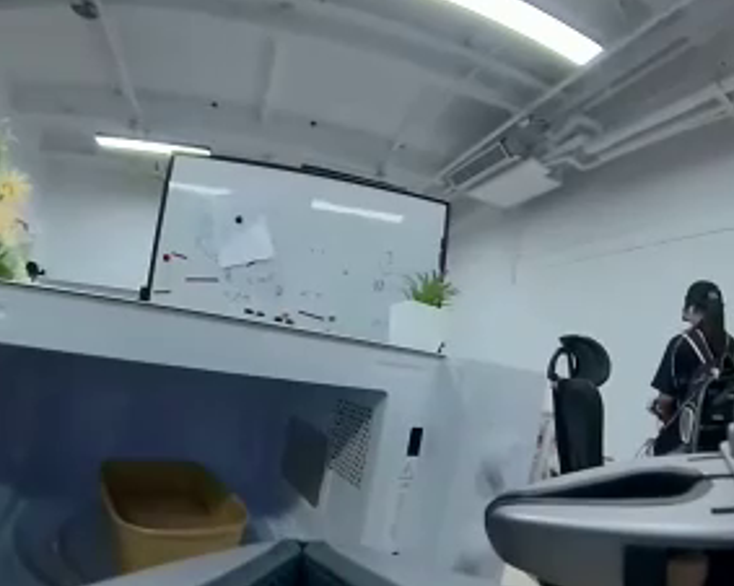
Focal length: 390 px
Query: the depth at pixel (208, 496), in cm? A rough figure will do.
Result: approximately 33 cm
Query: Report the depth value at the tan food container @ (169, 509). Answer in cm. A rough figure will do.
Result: approximately 31 cm
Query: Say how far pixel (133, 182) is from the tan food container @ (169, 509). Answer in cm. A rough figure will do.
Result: approximately 499 cm
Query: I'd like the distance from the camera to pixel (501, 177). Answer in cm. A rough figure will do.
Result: approximately 389 cm
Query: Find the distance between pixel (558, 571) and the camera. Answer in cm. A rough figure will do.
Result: approximately 12 cm
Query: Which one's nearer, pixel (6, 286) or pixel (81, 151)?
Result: pixel (6, 286)
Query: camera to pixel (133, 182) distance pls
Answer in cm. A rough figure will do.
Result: approximately 424 cm
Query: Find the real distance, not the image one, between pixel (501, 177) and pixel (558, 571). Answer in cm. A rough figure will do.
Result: approximately 417 cm
